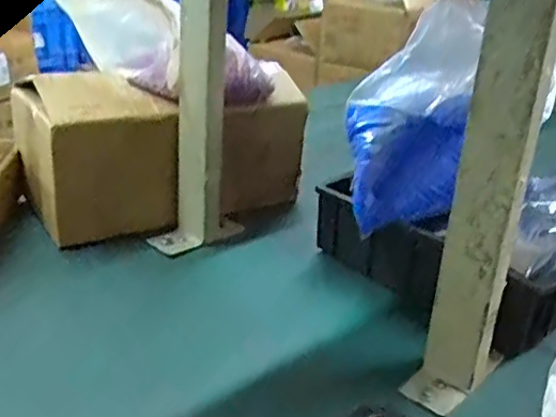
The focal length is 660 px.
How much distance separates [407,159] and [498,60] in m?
0.213

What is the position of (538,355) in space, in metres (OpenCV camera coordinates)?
(0.258, 0.146, 0.645)

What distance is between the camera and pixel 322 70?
2.035m

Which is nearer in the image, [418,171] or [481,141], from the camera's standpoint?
[481,141]

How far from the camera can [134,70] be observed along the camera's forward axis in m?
0.799

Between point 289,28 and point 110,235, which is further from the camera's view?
point 289,28

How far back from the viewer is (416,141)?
67.4cm

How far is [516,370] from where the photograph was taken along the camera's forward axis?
627mm

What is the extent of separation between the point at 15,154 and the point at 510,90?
62.1 cm

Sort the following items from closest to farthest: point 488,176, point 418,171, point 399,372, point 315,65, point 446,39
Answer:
1. point 488,176
2. point 399,372
3. point 418,171
4. point 446,39
5. point 315,65

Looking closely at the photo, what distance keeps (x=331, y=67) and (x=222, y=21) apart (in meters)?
1.348

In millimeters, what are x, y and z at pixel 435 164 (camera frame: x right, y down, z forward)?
(161, -45, 668)

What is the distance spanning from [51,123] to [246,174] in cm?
24.6

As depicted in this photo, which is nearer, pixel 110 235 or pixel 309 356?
pixel 309 356

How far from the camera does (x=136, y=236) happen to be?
2.554 ft

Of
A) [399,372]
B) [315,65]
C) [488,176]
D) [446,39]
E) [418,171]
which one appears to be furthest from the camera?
[315,65]

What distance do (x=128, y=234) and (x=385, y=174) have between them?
30.6cm

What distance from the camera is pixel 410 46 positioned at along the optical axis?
767 millimetres

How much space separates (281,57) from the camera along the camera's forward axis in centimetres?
211.2

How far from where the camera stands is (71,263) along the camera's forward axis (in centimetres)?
73.9

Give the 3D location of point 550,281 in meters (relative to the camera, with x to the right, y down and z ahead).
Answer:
(0.274, 0.074, 0.655)

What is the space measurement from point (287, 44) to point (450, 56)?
140.7 cm

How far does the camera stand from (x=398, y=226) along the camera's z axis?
67.8cm
